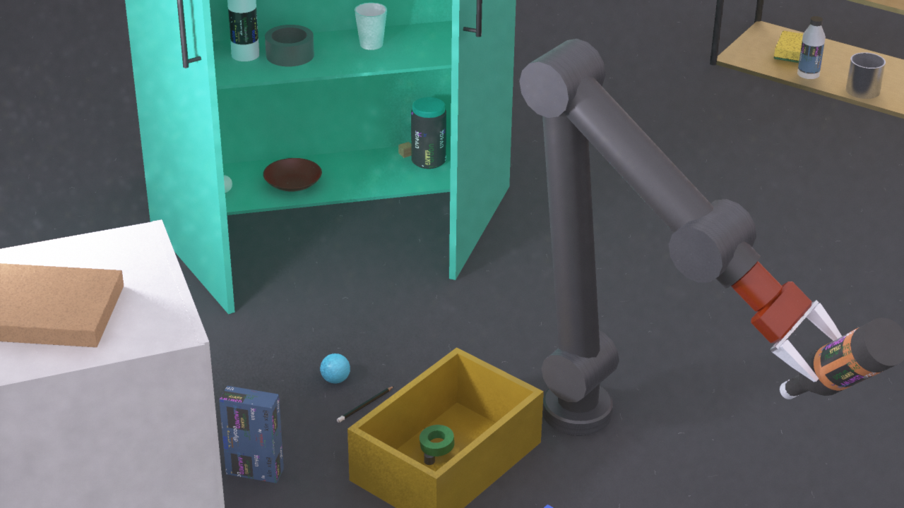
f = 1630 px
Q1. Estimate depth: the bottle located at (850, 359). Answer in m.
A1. 2.50 metres

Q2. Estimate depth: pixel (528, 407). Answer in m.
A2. 2.89 metres

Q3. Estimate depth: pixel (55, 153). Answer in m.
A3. 3.80 metres

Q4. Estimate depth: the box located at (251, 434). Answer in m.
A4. 2.83 metres

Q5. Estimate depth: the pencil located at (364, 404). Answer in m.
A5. 3.05 metres

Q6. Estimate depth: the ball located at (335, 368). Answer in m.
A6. 3.08 metres

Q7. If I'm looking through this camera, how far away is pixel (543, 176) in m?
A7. 3.74 metres

